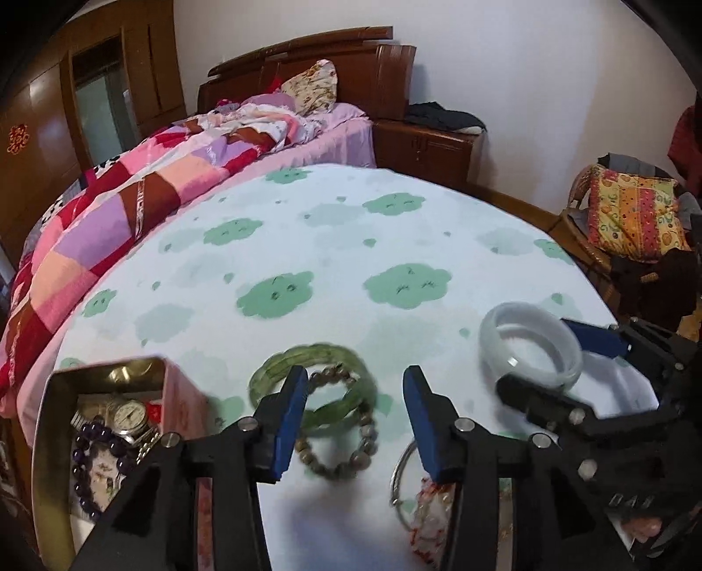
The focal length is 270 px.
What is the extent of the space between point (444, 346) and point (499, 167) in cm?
160.8

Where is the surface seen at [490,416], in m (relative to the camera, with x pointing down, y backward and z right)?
(0.068, -0.137, 0.082)

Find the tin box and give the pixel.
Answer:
(101, 369)

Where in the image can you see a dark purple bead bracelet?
(94, 457)

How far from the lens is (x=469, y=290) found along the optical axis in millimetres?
201

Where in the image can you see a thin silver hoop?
(399, 471)

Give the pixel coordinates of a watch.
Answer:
(127,415)

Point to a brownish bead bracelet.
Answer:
(347,444)

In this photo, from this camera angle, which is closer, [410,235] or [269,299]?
[269,299]

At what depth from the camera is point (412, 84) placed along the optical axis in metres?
1.17

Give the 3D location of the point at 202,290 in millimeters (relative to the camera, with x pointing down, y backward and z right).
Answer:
(-11, -215, -136)

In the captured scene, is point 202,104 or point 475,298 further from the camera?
point 202,104

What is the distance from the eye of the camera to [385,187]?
0.31 m

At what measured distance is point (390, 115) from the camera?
3.858 feet

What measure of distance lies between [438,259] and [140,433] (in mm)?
268

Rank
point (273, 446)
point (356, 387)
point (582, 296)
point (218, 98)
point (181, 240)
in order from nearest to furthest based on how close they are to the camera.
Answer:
point (273, 446) → point (356, 387) → point (582, 296) → point (181, 240) → point (218, 98)

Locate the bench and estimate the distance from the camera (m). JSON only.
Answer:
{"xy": [334, 246], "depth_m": 0.242}

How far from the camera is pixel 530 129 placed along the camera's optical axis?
1.03 metres

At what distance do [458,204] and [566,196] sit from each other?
154.4cm

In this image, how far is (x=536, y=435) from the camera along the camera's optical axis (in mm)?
64

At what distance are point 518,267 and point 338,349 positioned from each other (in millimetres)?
177

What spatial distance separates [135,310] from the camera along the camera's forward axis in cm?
20.0

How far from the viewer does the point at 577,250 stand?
0.64 meters
